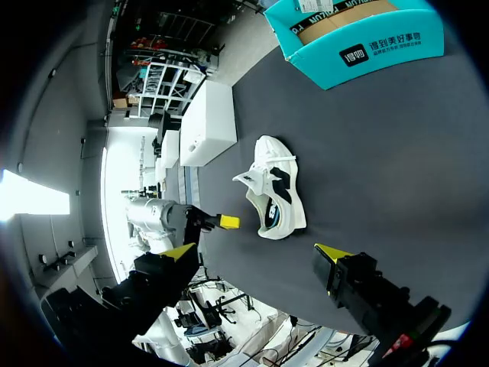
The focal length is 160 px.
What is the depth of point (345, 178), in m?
0.32
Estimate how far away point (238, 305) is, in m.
2.21
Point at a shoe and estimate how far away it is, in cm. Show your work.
Position in the image: (270, 177)
Opposite edges: (247, 198), (296, 175)
Span in the image = sqrt((296 - 247)^2 + (198 - 175)^2) = 54 px
Real span ≈ 14.2 cm
Depth = focal length * real span / span in the image = 160 * 14.2 / 54 = 42.1 cm
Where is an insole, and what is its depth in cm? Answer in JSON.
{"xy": [272, 213], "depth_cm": 39.3}
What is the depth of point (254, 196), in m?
0.41
